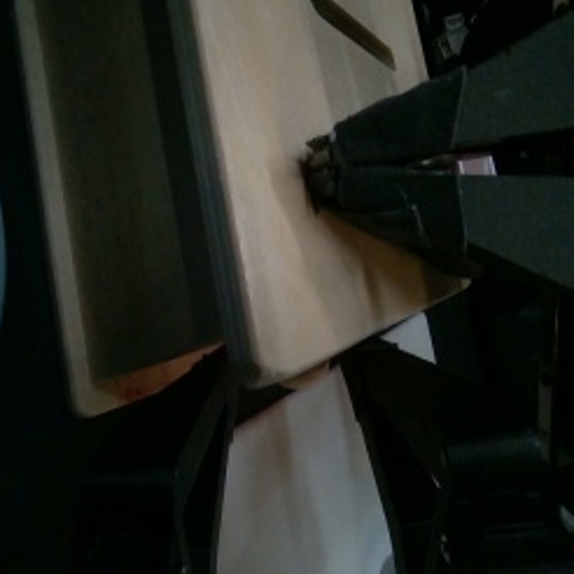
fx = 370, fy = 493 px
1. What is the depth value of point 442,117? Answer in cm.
7.6 centimeters.
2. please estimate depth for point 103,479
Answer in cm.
7.0 centimeters.
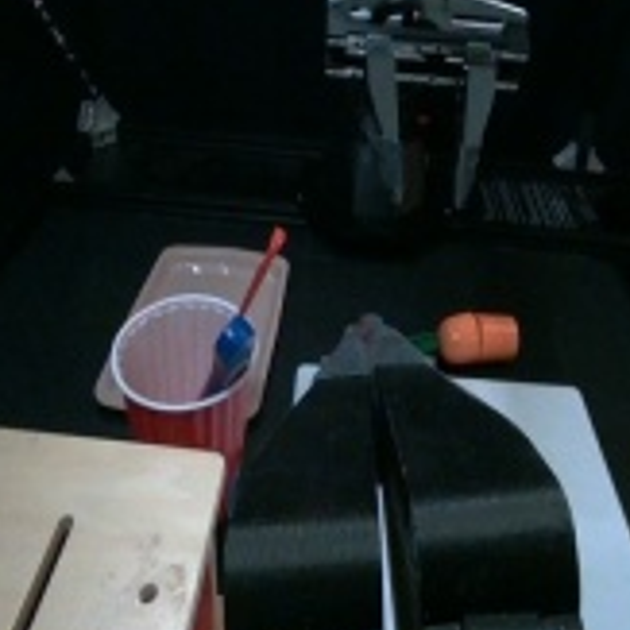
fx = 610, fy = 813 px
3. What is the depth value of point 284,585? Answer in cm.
7.2 centimeters.
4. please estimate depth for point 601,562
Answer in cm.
7.1 centimeters.
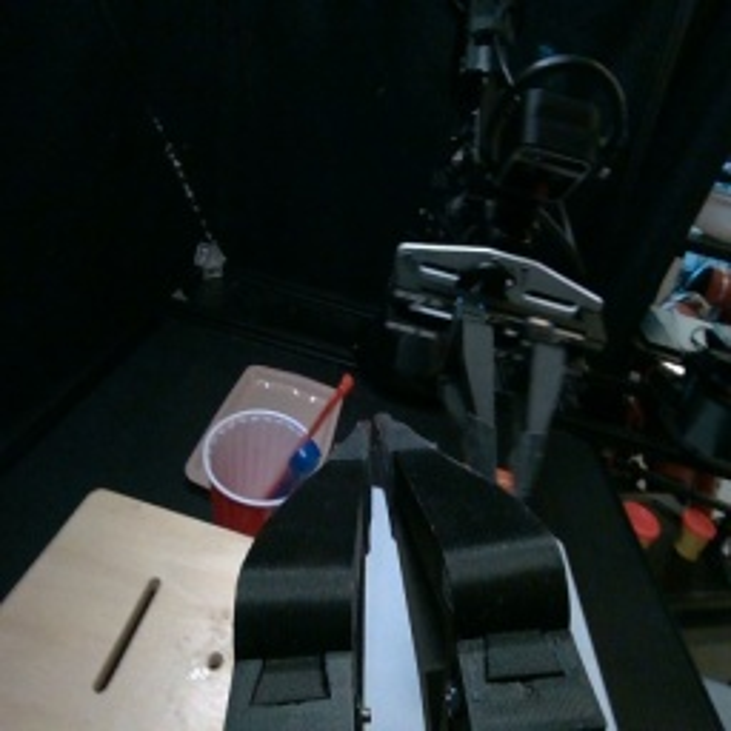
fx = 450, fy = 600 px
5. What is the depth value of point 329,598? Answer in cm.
7.1 centimeters.
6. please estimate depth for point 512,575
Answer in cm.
7.2 centimeters.
